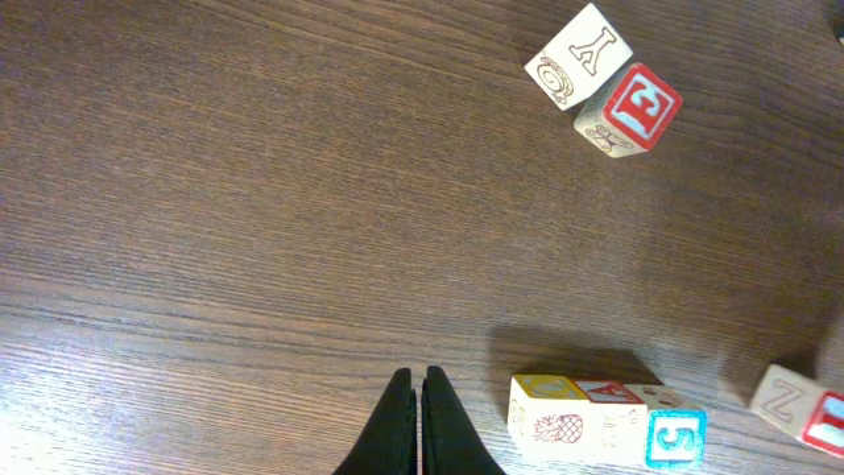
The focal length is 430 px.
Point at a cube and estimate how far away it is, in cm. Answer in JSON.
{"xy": [587, 52], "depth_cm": 19.0}
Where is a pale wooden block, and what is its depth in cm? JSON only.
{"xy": [678, 420], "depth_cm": 20.8}
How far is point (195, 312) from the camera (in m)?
0.21
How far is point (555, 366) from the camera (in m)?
0.23
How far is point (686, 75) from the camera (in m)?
0.23
